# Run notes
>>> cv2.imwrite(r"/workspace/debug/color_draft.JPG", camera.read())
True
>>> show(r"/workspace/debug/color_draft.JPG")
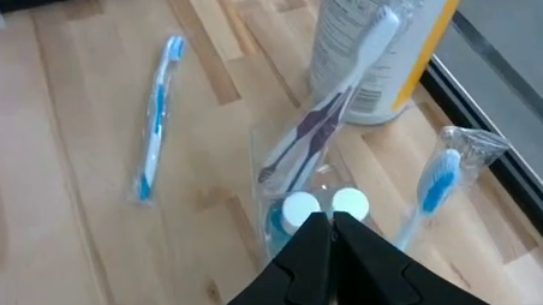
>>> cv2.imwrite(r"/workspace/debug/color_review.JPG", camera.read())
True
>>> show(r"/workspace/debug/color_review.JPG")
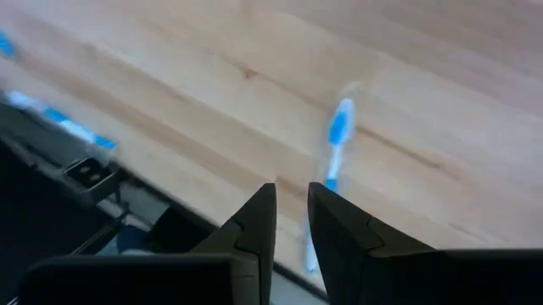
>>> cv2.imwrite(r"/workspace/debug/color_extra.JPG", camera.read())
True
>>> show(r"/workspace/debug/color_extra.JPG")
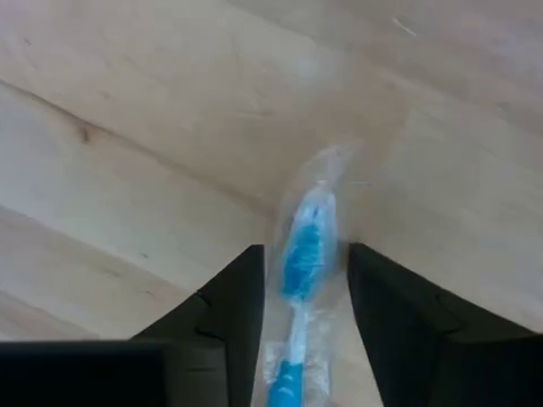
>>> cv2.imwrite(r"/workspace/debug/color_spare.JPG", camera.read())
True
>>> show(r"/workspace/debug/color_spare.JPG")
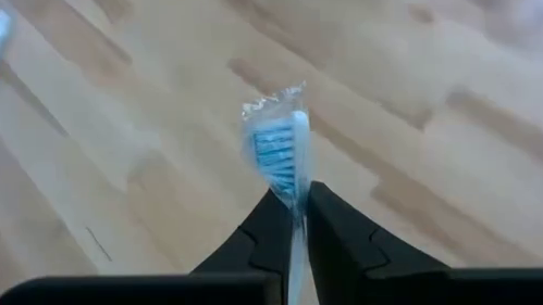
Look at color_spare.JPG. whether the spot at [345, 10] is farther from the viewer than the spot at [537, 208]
yes

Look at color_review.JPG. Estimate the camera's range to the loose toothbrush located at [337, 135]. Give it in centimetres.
approx. 18.0cm

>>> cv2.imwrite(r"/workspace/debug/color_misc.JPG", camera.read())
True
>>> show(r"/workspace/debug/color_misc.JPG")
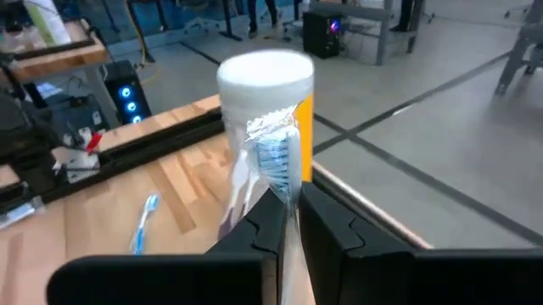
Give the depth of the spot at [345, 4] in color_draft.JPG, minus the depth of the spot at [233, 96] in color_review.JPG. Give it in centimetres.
6.6cm

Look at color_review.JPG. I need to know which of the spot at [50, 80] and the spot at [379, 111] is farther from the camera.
the spot at [50, 80]

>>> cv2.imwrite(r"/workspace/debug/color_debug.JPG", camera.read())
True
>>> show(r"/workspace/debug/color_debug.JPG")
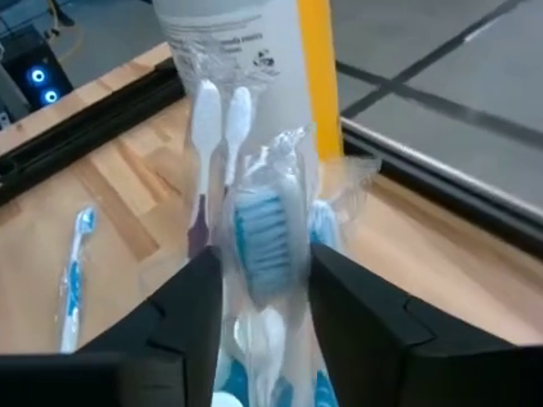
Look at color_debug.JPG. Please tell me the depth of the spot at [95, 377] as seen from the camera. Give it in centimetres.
approx. 3.4cm

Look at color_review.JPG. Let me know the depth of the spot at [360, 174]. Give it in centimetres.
approx. 20.4cm

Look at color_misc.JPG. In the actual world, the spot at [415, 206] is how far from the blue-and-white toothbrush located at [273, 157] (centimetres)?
approx. 157.8cm

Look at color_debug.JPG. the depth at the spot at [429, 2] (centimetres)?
approx. 241.0cm

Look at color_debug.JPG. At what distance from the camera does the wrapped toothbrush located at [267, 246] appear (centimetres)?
approx. 10.7cm

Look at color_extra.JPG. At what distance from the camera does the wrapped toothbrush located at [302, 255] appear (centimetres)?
approx. 10.4cm

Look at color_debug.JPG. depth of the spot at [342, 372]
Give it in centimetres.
approx. 9.0cm

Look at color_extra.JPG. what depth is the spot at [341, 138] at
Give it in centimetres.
approx. 9.3cm

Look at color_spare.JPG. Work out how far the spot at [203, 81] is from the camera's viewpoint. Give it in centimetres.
approx. 29.3cm

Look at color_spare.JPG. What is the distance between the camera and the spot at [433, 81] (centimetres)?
approx. 25.0cm

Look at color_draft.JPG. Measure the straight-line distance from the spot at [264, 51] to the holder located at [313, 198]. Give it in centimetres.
approx. 23.9cm

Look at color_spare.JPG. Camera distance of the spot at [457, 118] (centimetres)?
approx. 23.7cm

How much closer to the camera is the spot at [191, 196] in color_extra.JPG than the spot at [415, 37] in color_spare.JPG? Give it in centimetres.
15.5cm

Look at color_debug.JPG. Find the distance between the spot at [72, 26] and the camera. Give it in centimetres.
approx. 346.8cm

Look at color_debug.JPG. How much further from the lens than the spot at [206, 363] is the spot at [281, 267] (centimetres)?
approx. 3.7cm

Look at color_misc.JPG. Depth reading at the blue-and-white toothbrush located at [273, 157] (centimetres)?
approx. 9.8cm

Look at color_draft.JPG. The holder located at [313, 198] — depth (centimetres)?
approx. 23.3cm

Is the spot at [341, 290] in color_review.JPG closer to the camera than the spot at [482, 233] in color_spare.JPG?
yes

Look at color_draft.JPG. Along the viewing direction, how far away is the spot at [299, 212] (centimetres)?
approx. 23.0cm

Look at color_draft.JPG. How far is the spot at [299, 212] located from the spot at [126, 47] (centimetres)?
approx. 29.3cm

